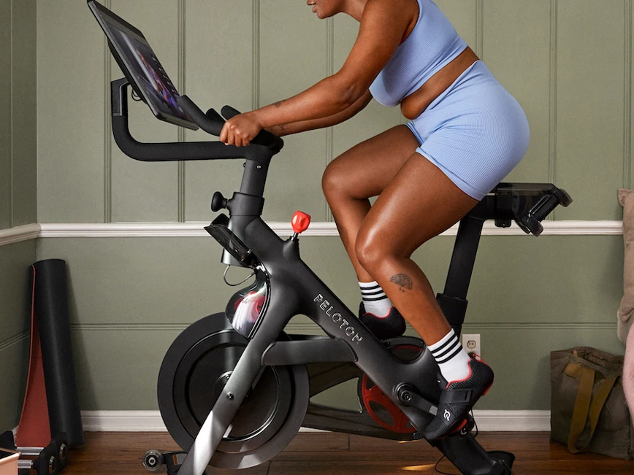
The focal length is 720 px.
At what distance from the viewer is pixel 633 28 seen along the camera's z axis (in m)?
2.78

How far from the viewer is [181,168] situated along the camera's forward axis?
2837 mm

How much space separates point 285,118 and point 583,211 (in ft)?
4.89

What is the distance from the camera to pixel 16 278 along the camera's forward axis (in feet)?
8.74

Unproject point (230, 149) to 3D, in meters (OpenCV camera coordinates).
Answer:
(-0.23, -0.24, 1.93)

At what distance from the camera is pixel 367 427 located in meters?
2.17

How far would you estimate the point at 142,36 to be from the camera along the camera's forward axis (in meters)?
2.02

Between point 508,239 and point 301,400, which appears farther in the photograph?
point 508,239

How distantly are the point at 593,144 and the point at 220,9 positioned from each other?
1.56 metres

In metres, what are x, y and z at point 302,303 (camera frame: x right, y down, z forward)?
(-0.04, 0.19, 2.03)

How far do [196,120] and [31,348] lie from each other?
4.38ft

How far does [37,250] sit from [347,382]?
4.33ft

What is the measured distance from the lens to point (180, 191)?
283 cm

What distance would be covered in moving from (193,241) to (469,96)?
52.5 inches

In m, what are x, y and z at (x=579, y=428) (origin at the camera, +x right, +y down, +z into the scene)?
(0.90, 0.66, 2.46)

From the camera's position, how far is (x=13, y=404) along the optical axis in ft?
8.73

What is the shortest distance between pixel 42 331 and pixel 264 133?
133 centimetres

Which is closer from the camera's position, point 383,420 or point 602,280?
point 383,420

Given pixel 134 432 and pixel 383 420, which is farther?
pixel 134 432

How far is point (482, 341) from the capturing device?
2814mm

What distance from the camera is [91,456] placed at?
254cm
